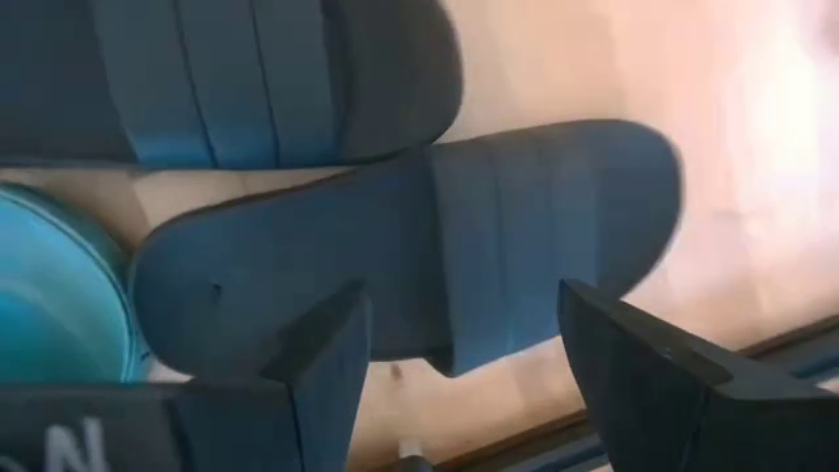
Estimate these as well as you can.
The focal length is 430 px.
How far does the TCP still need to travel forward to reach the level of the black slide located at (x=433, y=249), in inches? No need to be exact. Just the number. 3
